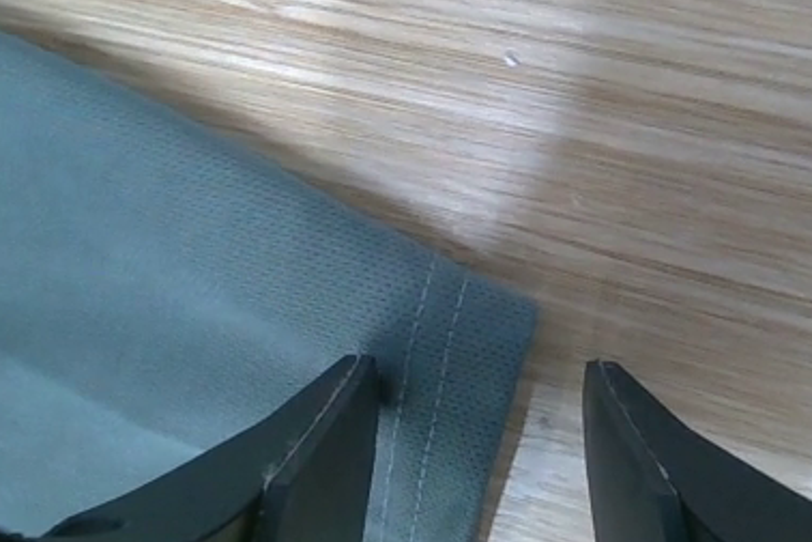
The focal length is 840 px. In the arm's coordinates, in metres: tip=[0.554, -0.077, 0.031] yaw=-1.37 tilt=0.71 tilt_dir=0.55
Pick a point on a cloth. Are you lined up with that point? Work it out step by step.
Cloth: pixel (61, 287)
Going straight down, the gripper lands at: (486, 363)
Error right in the image: about -0.092 m
Error up in the image: about 0.010 m
Image right, in the arm's axes = (cos(yaw), sin(yaw)) = (cos(-1.37), sin(-1.37)) = (0.199, -0.980)
Image up, in the arm's axes = (-sin(yaw), cos(yaw)) = (0.980, 0.199)
Move = error right * image right + error up * image up = -0.092 * (0.199, -0.980) + 0.010 * (0.980, 0.199) = (-0.009, 0.092) m
New position = tip + move = (0.554, -0.077) + (-0.009, 0.092) = (0.545, 0.015) m
Distance to move = sqrt((-0.009)^2 + 0.092^2) = 0.092 m
Lined up (within 0.02 m)? 0.092 >= 0.02, so no
